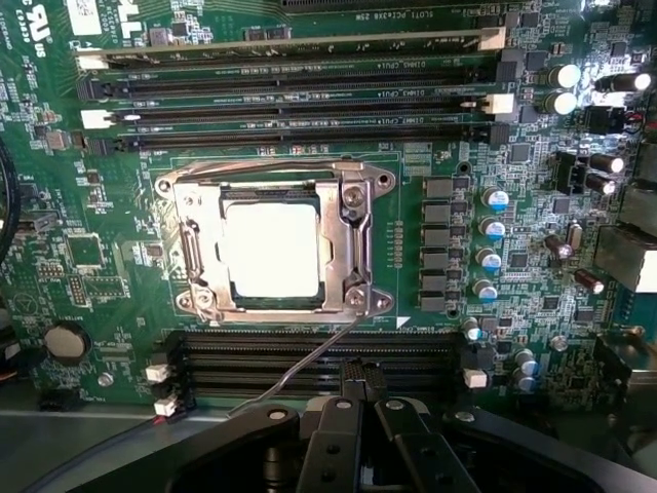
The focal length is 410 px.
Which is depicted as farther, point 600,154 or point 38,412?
point 38,412

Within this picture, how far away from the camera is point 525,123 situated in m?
0.157

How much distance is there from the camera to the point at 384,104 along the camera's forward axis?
153 millimetres

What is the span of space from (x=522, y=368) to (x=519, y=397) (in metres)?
0.026

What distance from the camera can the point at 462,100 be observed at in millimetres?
149

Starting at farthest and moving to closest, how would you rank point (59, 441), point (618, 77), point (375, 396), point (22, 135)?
point (59, 441)
point (22, 135)
point (618, 77)
point (375, 396)

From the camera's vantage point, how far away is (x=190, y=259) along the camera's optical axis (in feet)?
0.593

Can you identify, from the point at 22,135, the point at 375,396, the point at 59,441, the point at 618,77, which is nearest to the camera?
the point at 375,396

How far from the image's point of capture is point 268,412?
10.1cm

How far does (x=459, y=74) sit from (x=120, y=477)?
15.6cm

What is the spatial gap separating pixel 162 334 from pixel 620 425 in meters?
0.224

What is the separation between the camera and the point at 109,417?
0.702 ft

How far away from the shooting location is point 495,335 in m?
0.190

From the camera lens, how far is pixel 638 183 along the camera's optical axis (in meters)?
0.158

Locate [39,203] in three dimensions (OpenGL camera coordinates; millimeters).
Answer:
(-132, 22, -183)

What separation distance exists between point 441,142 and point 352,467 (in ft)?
0.415

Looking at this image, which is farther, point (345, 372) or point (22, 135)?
point (22, 135)

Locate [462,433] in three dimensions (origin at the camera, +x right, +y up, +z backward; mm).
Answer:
(31, -43, -94)

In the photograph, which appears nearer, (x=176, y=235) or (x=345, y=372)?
(x=345, y=372)

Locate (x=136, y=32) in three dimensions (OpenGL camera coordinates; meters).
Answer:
(-0.075, 0.085, -0.155)

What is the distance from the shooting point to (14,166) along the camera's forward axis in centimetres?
17.8

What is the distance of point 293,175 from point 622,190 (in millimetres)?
134

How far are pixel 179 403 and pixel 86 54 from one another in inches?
6.15
